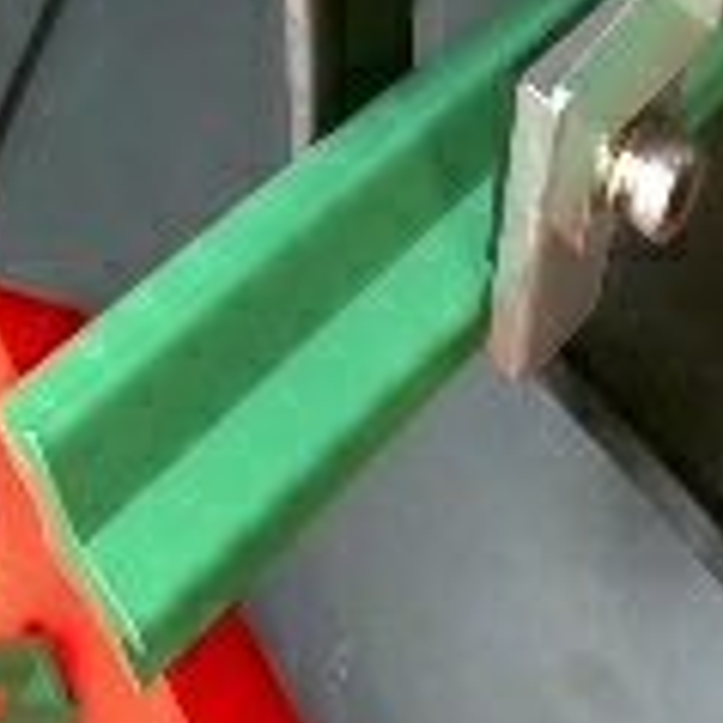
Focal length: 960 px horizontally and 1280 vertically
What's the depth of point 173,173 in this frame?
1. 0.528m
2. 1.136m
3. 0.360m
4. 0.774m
3.
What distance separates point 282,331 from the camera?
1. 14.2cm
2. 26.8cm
1.
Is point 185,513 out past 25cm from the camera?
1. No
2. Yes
1.
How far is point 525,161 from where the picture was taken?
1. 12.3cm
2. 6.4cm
1.
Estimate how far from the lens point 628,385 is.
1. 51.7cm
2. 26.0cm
2.
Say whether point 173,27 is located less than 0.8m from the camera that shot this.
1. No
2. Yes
2.
